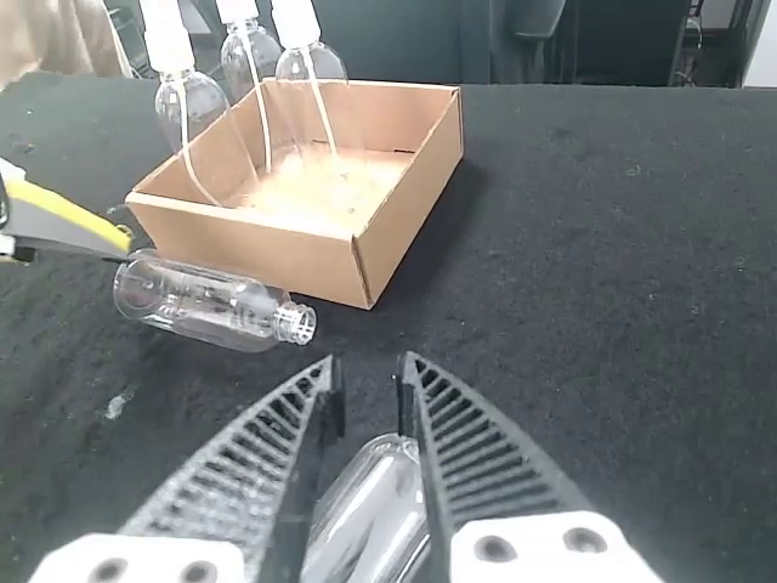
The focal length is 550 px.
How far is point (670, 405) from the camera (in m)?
0.219
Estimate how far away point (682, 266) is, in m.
0.266
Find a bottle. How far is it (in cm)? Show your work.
Pixel: (233, 312)
Endpoints: (114, 277), (312, 334)
Size in pixels = sqrt((312 - 114)**2 + (334 - 277)**2) = 206 px
Physical size ~ 10.5 cm
Distance = focal length * physical size / size in pixels = 550 * 10.5 / 206 = 28.0 cm
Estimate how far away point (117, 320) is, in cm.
30.4
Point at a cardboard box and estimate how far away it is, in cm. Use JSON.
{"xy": [341, 258], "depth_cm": 25.5}
